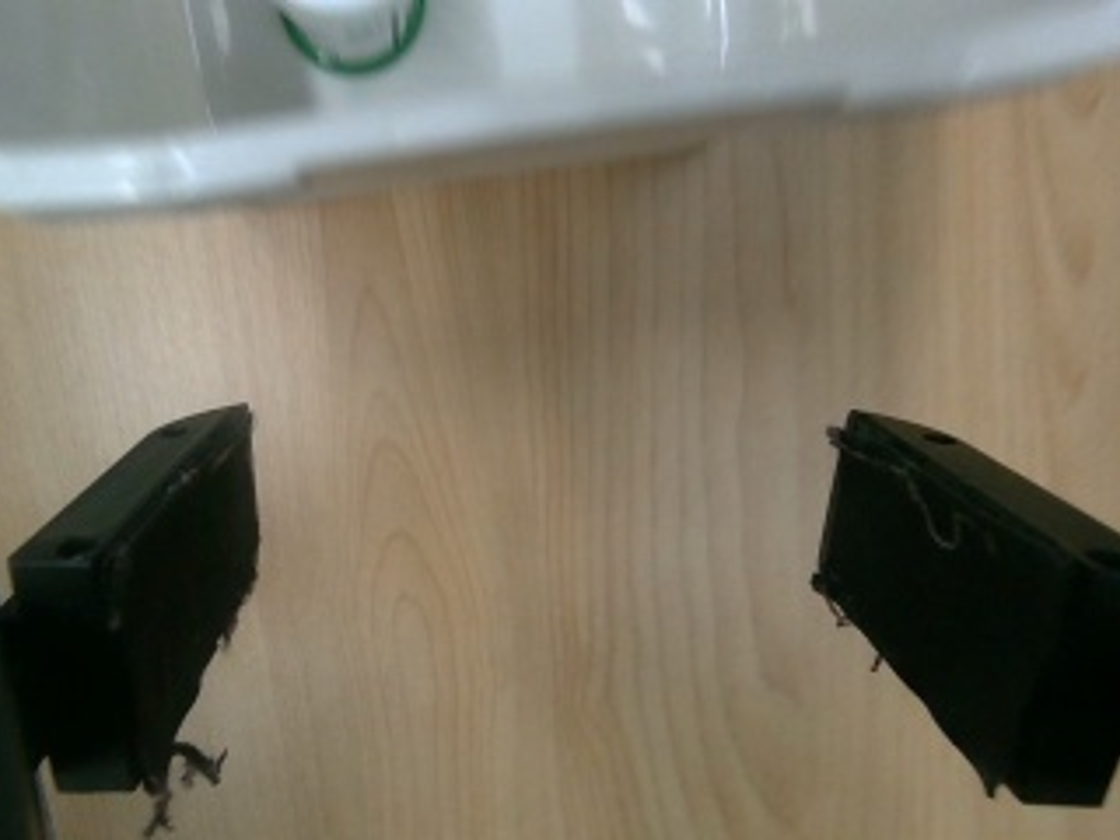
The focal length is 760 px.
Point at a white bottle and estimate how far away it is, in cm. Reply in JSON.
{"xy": [365, 40], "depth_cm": 21.3}
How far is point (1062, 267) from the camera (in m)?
0.238
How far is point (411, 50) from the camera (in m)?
0.214
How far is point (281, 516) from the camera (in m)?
0.237
